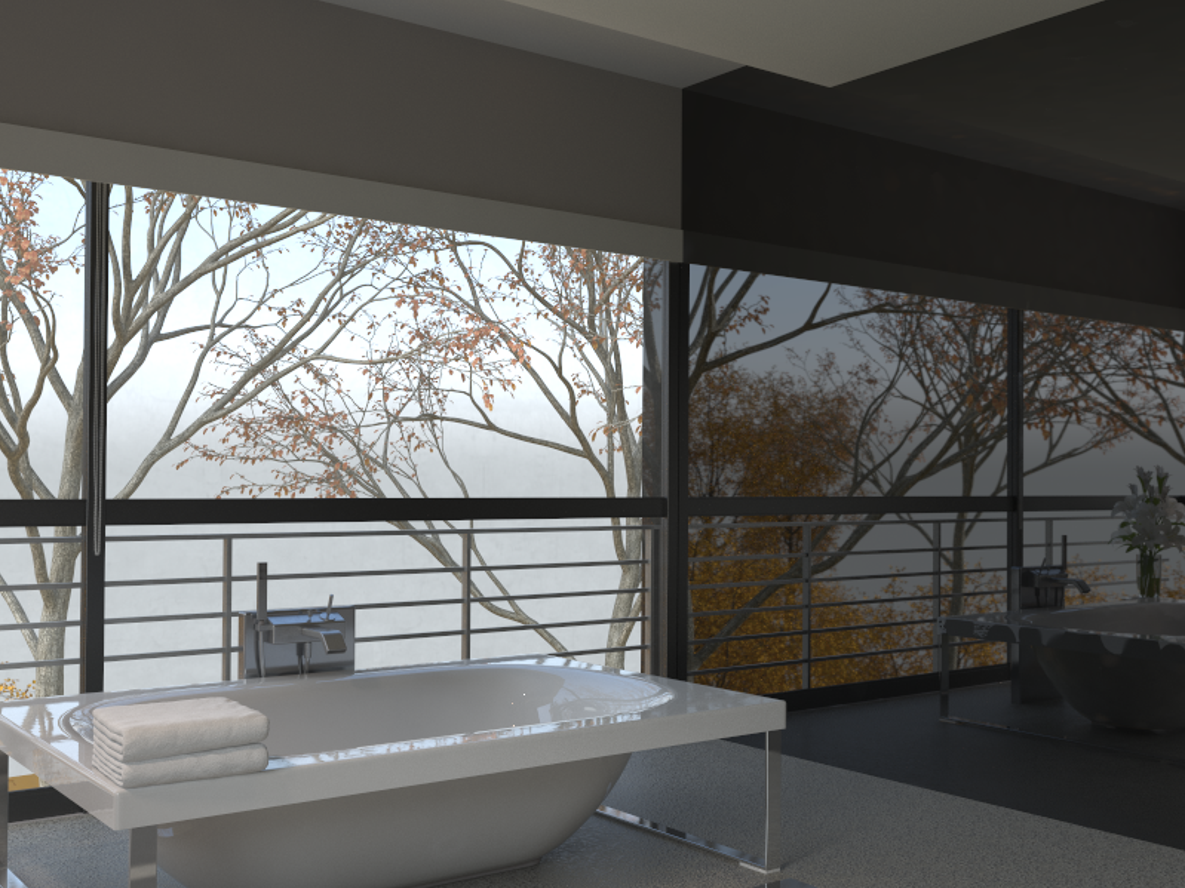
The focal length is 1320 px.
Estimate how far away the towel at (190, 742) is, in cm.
295.6
